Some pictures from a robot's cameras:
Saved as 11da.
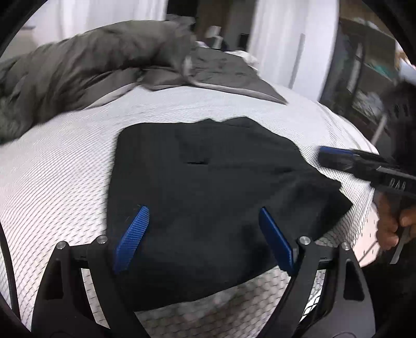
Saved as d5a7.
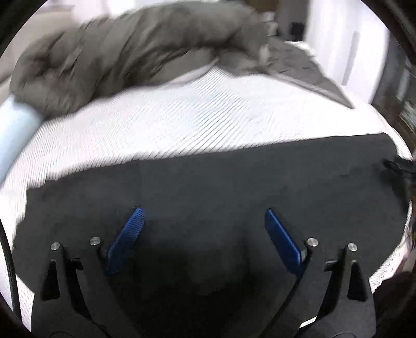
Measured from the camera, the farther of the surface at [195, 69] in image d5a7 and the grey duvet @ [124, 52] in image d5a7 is the surface at [195, 69] in image d5a7.
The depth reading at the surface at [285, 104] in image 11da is 64.6 cm.
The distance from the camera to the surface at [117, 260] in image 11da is 6.1 cm.
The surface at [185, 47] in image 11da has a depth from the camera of 69.1 cm.
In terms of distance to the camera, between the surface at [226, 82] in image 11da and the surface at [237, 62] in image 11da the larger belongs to the surface at [237, 62] in image 11da.
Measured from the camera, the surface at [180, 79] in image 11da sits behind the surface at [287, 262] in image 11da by 60.4 cm.
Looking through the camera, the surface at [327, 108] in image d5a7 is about 40.7 cm away.
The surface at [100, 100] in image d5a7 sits 40.3 cm from the camera.
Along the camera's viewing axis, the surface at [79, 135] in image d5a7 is 29.3 cm out.
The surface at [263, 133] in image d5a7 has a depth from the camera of 28.6 cm.
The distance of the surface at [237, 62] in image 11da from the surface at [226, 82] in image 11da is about 39.6 cm.
